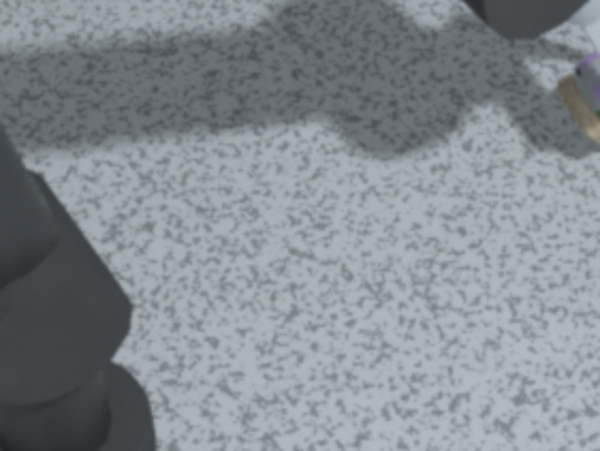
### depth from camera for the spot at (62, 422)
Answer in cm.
106

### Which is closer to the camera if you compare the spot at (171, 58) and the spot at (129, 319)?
spot at (129, 319)

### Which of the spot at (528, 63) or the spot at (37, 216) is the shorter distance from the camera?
spot at (37, 216)

